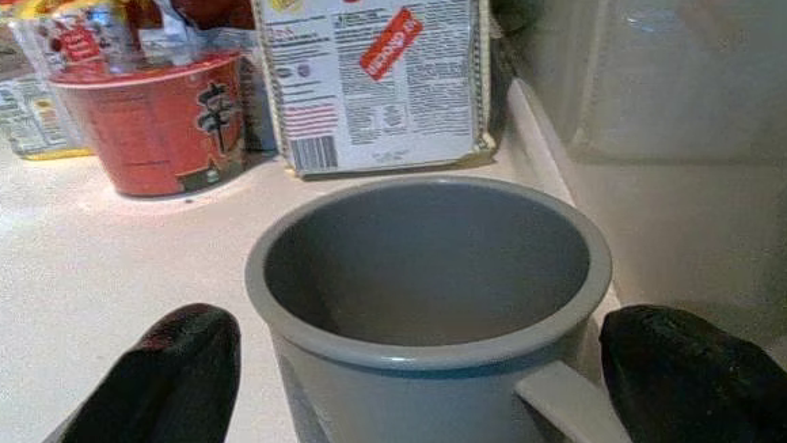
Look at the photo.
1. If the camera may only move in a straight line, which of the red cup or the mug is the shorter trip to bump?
The mug
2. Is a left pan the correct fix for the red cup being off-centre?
Yes
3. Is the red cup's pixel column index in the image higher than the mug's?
No
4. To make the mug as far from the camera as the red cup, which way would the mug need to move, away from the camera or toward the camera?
Away from the camera
